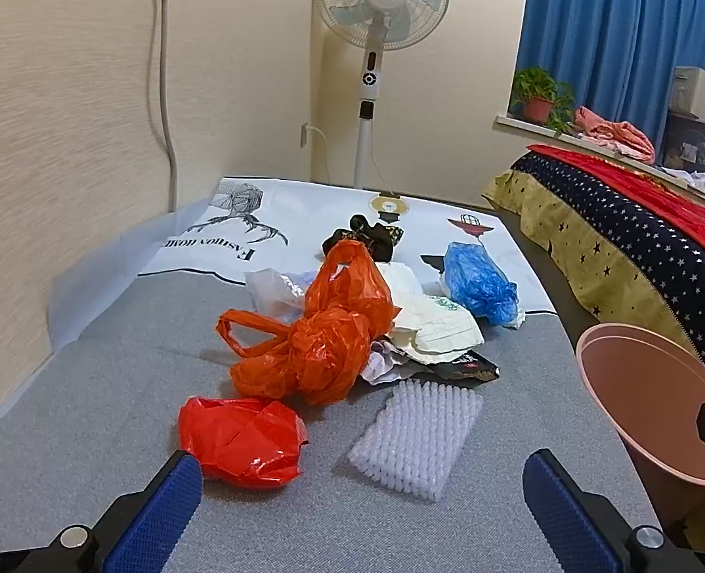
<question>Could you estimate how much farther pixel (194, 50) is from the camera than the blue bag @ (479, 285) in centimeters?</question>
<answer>8.4 centimetres</answer>
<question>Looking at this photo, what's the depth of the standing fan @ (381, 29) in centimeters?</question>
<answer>120.7 centimetres</answer>
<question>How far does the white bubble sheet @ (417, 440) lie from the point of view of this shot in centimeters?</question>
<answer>23.7 centimetres</answer>
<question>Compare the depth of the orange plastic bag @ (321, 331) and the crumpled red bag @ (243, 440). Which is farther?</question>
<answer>the orange plastic bag</answer>
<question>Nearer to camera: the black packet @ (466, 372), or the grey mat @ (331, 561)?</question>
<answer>the grey mat</answer>
